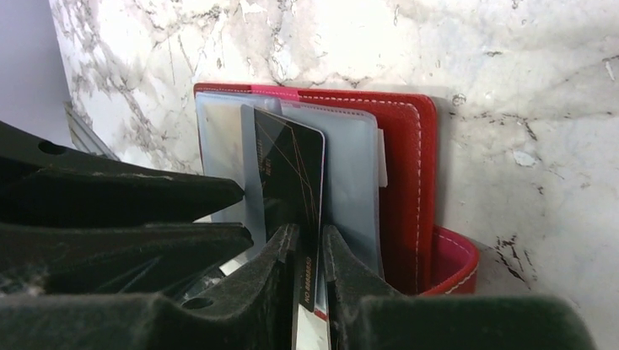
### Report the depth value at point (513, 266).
9.9 centimetres.

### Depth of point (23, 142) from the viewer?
14.8 centimetres.

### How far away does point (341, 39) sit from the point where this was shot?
12.9 centimetres.

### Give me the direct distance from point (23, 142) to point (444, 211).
16.1 centimetres.

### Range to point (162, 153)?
30.2 centimetres.

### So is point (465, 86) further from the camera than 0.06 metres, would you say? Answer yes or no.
Yes.

